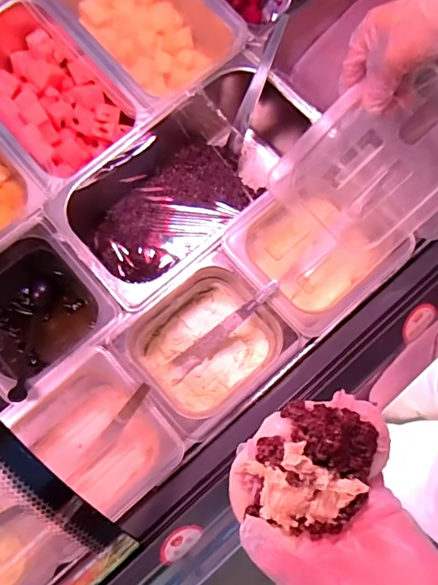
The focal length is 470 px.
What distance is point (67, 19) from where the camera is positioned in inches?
24.23

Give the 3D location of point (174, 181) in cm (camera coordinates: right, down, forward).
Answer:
(-5.9, -14.4, 63.2)

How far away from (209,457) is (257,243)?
25.9 centimetres

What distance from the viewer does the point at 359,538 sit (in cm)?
32.2

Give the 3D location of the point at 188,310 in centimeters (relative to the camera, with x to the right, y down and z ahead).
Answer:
(-3.8, 2.3, 59.4)

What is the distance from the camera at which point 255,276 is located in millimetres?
541

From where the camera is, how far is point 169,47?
686mm

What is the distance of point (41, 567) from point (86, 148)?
19.30 inches

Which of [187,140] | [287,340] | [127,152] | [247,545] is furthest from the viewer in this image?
[187,140]

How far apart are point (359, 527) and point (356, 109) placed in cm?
42.1

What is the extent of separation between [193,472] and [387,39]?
0.460 m

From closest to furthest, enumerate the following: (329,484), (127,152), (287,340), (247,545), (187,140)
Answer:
(247,545), (329,484), (287,340), (127,152), (187,140)

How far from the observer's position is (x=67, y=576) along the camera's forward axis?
464 mm

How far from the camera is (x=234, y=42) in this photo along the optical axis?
616 mm

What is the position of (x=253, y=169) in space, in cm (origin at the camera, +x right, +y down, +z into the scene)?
(4.8, -17.0, 67.9)

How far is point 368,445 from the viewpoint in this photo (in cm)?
31.7

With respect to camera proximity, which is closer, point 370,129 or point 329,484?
point 329,484

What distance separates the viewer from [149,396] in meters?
0.499

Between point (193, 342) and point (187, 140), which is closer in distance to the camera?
point (193, 342)

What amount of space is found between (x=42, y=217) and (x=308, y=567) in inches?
18.03

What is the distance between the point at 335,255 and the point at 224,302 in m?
0.145

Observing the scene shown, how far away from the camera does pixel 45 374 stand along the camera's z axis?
20.04 inches
